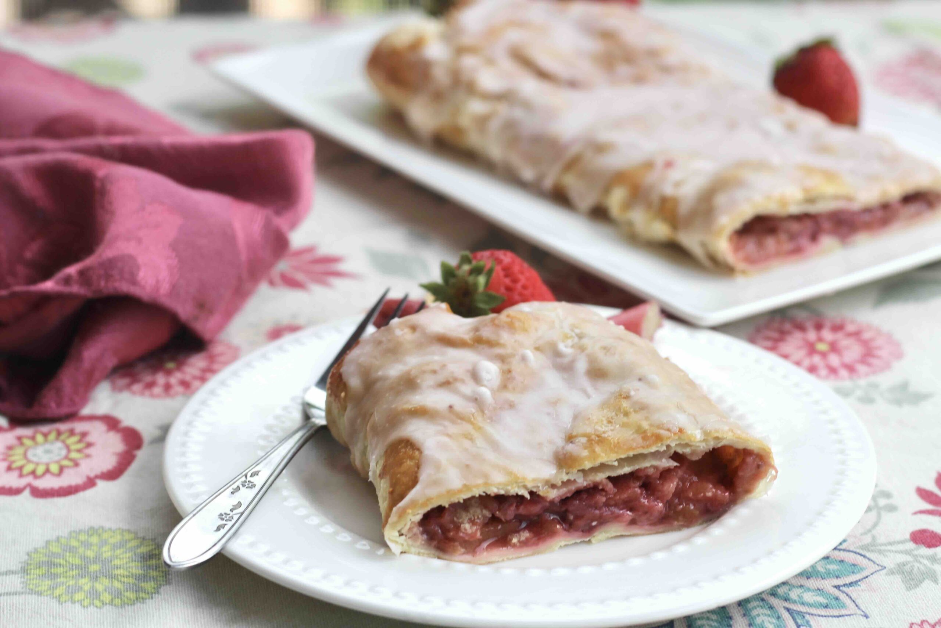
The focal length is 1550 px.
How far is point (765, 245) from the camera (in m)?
0.661
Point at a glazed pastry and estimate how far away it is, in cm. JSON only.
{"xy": [533, 434], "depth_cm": 44.7}
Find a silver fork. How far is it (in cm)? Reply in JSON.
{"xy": [258, 475], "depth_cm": 45.9}
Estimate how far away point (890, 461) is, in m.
0.519
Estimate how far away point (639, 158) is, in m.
0.701
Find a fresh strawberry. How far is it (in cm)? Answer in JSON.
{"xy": [487, 283], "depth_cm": 52.9}
